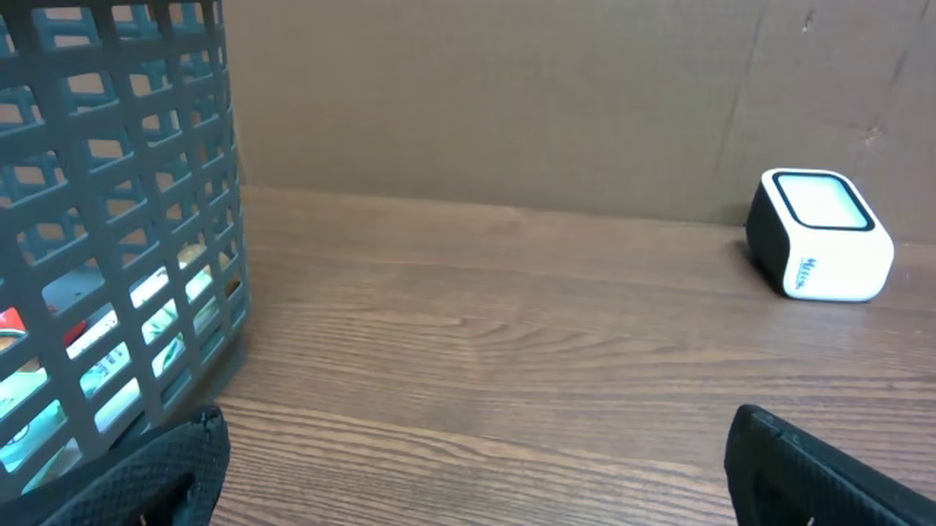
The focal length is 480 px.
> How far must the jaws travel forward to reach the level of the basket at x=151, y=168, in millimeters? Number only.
146
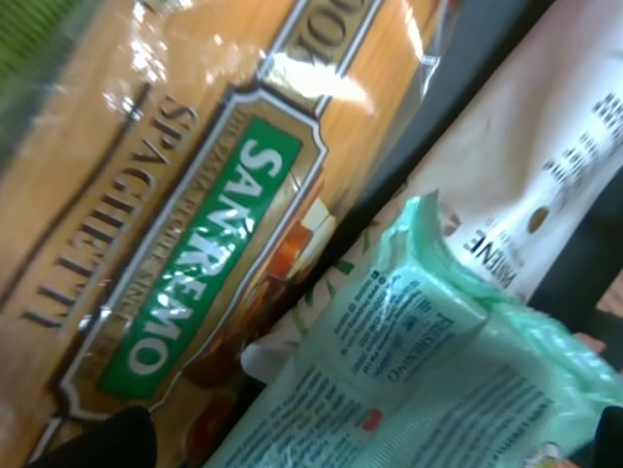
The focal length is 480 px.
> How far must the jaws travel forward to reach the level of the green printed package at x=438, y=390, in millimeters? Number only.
16
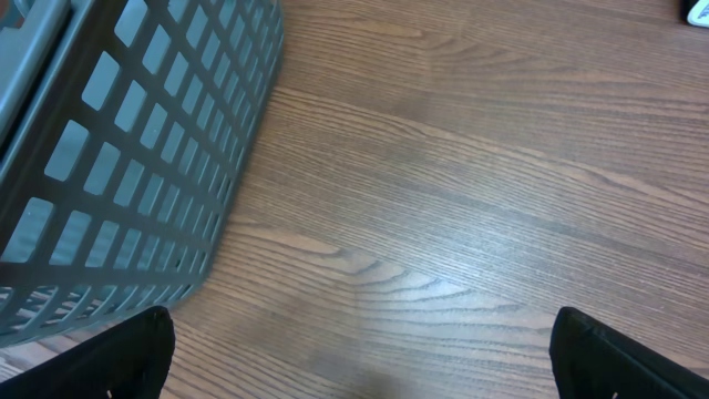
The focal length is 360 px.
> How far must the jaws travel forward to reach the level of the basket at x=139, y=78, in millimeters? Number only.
123
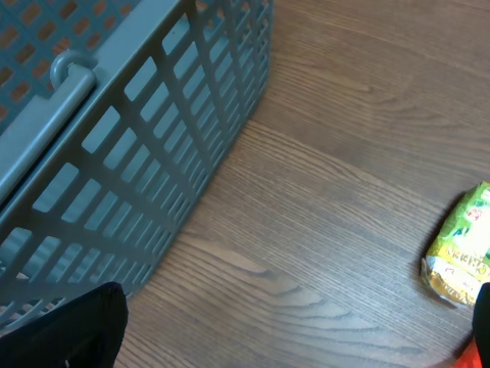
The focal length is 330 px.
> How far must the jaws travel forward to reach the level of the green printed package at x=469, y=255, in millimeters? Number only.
209
